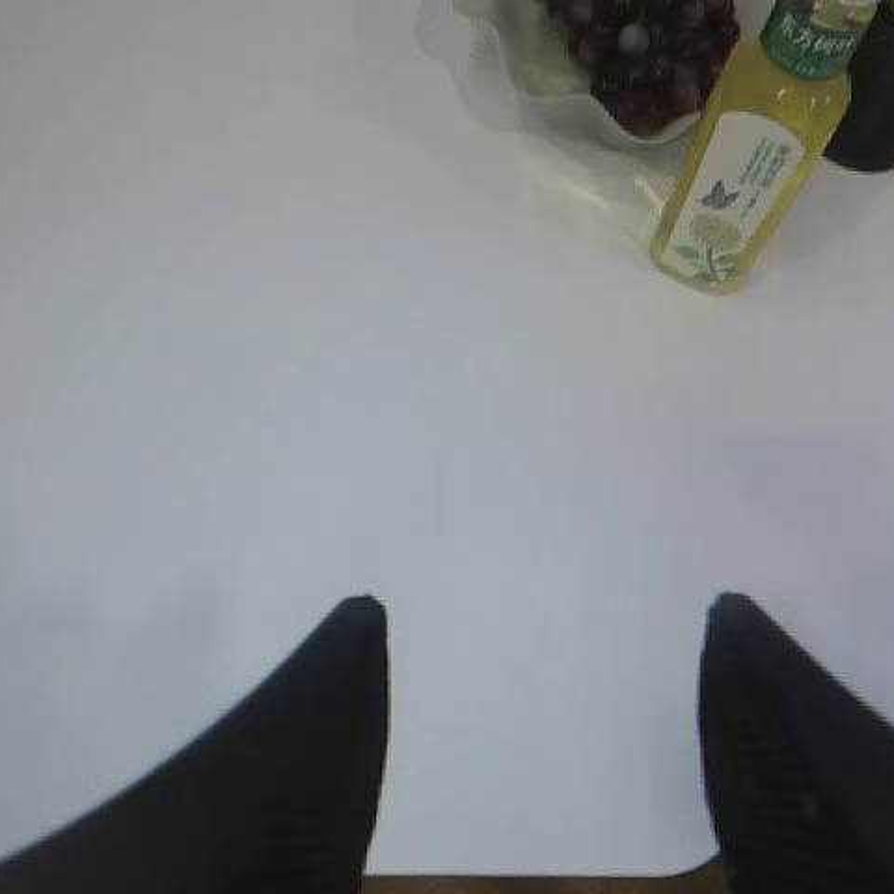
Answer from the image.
| the bottle up/down offset (gripper frame) | 0.052 m up. |
| lateral correction for the bottle | 0.107 m right. |
| gripper approach distance the bottle | 0.338 m. |
